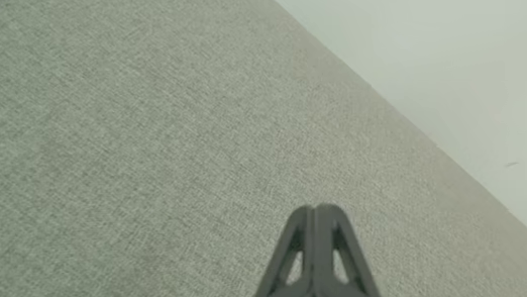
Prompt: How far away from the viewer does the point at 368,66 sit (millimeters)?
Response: 584

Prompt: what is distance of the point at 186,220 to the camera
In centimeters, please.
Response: 19.0

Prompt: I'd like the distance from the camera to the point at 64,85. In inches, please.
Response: 7.8

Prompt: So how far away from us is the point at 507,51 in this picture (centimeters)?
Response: 54.2

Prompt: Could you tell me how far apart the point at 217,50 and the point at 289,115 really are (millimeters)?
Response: 54

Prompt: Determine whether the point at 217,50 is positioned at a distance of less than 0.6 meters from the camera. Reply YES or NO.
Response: YES

